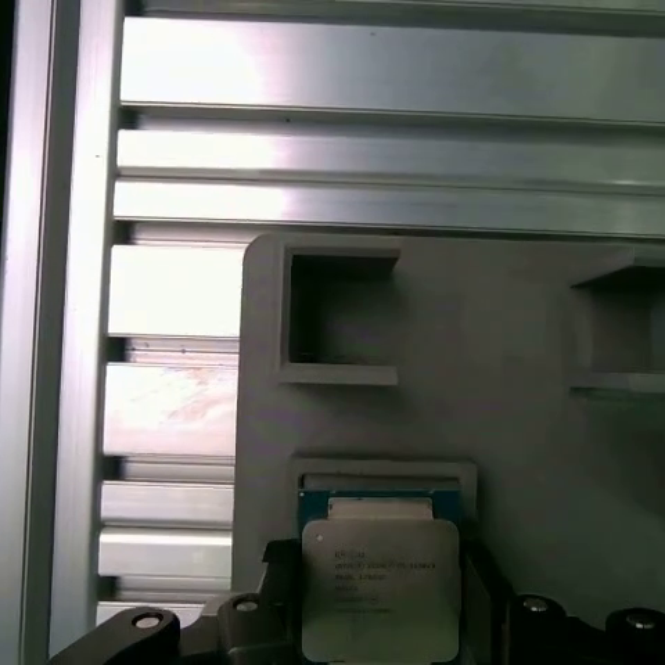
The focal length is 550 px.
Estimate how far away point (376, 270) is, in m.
0.164
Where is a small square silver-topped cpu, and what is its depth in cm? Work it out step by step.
Pixel: (381, 578)
Endpoints: (306, 590), (460, 590)
Apparent span = 460 - 306 = 154 px
Physical span ≈ 4.1 cm
Distance = focal length × physical span / apparent span = 550 × 4.1 / 154 = 14.6 cm
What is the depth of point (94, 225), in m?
0.187
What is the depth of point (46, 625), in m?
0.183
